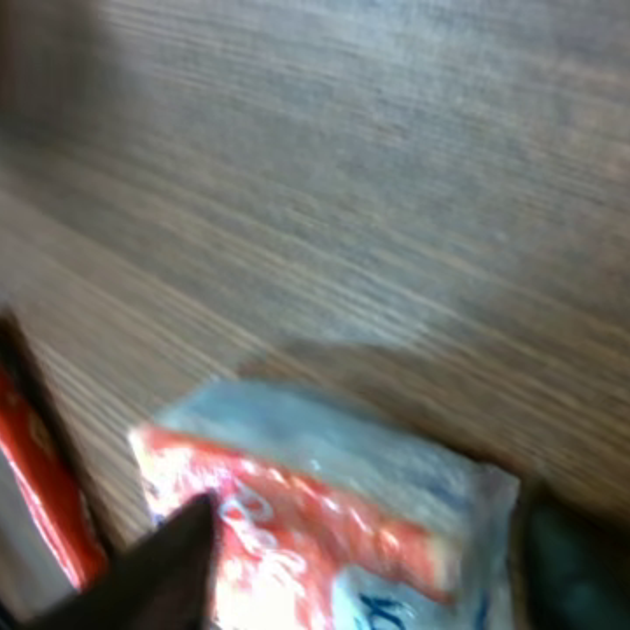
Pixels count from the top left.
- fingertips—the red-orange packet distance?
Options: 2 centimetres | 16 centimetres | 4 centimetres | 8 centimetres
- 16 centimetres
